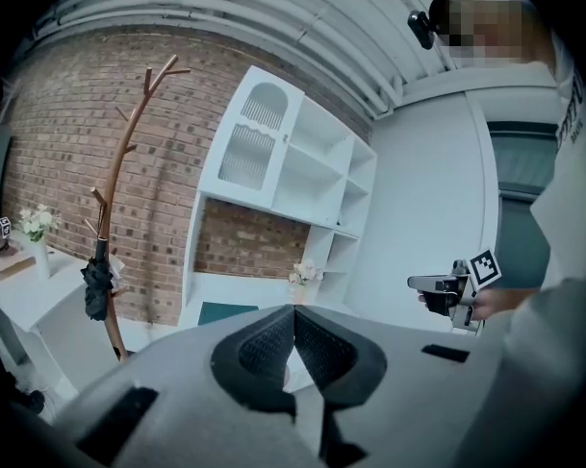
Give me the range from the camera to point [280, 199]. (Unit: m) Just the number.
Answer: 0.886
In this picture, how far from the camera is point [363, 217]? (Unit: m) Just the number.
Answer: 0.969
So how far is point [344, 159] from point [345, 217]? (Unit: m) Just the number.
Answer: 0.430
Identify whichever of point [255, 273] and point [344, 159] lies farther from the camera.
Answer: point [255, 273]
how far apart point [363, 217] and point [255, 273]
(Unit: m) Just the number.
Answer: 0.851
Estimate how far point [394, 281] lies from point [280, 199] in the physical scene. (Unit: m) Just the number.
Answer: 1.032
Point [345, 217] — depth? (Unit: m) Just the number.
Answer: 1.071
